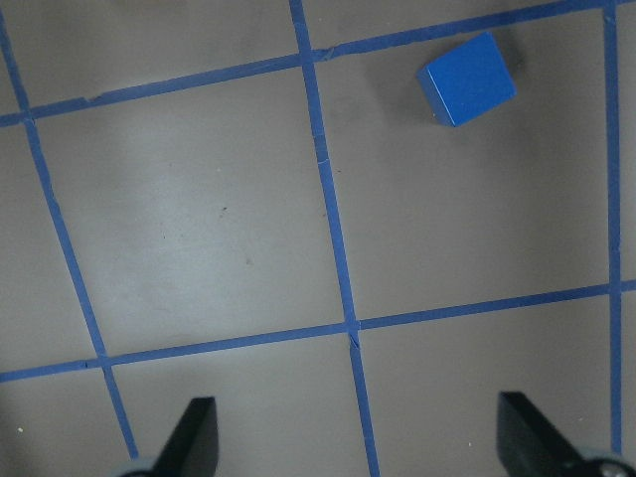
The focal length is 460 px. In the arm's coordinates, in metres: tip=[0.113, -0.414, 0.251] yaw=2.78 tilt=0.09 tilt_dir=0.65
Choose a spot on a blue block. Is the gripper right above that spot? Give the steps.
Blue block: pixel (467, 81)
Spot straight below the gripper: (348, 248)
Offset right in the image ≈ 0.085 m
Offset up in the image ≈ 0.132 m
Image right, in the arm's axes = (cos(yaw), sin(yaw)) = (cos(2.78), sin(2.78)) = (-0.935, 0.354)
Image up, in the arm's axes = (-sin(yaw), cos(yaw)) = (-0.354, -0.935)
Move = offset right · image right + offset up · image up = 0.085 · (-0.935, 0.354) + 0.132 · (-0.354, -0.935) = (-0.126, -0.093) m
Target = tip + move = (0.113, -0.414) + (-0.126, -0.093) = (-0.013, -0.507) m
Distance to move = √((-0.126)² + (-0.093)²) = 0.157 m
Lined up (within 0.02 m)? 0.157 ≥ 0.02, so no
